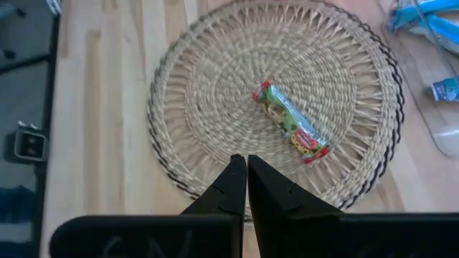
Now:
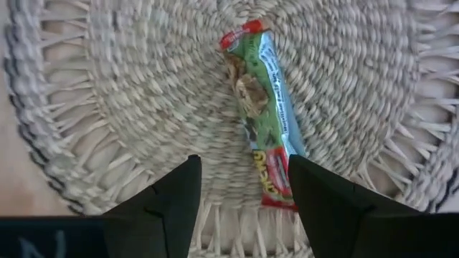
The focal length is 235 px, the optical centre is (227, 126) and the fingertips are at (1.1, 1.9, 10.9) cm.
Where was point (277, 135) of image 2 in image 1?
[296, 124]
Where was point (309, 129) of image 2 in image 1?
[312, 119]
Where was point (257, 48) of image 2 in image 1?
[271, 91]
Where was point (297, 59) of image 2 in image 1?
[291, 91]
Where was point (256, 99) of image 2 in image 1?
[279, 112]
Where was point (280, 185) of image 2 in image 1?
[308, 145]
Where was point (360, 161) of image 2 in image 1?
[345, 125]
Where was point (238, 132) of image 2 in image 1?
[278, 134]
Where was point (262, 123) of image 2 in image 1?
[287, 122]
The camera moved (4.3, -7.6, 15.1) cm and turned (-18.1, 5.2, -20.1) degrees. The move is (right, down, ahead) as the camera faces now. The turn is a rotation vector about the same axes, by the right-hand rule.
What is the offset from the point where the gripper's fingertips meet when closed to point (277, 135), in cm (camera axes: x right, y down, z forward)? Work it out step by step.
Same point in image 1: (296, 124)
Lens distortion: small
With the camera's turn undone = (296, 124) rotated by (18.1, -5.2, 20.1) degrees = (285, 71)
Disparity in y = 71 − 135 = -64 px
Pixels from centre = 71 − 126 = -55 px
Depth = (focal length × move down − pixels from centre × move ahead) ÷ disparity = (235 × (-7.6) − (-55) × 15.1) ÷ (-64) = (-1786 − (-830.5)) ÷ (-64) = -955.5 ÷ (-64) = 14.9 cm
Right of the camera = (x − centre x) × depth ÷ focal length = (277 − 227) × 14.9 ÷ 235 = 3.2 cm
Down from the camera = (y − centre y) × depth ÷ focal length = (135 − 126) × 14.9 ÷ 235 = 0.6 cm
From the fingertips = (right, down, depth) − fingertips = (3.2, 0.6, 14.9) − (1.1, 1.9, 10.9) = (2.1, -1.3, 4.0) cm
Would closing now pinch that exact spot? no
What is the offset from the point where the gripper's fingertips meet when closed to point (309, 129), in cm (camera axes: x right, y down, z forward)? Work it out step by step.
Same point in image 1: (312, 119)
Lens distortion: small
With the camera's turn undone = (312, 119) rotated by (18.1, -5.2, 20.1) degrees = (302, 72)
Disparity in y = 72 − 129 = -57 px
Pixels from centre = 72 − 126 = -54 px
Depth = (focal length × move down − pixels from centre × move ahead) ÷ disparity = (235 × (-7.6) − (-54) × 15.1) ÷ (-57) = (-1786 − (-815.4)) ÷ (-57) = -970.6 ÷ (-57) = 17.0 cm
Right of the camera = (x − centre x) × depth ÷ focal length = (309 − 227) × 17.0 ÷ 235 = 5.9 cm
Down from the camera = (y − centre y) × depth ÷ focal length = (129 − 126) × 17.0 ÷ 235 = 0.2 cm
From the fingertips = (right, down, depth) − fingertips = (5.9, 0.2, 17.0) − (1.1, 1.9, 10.9) = (4.8, -1.7, 6.1) cm
Would closing now pinch that exact spot? no
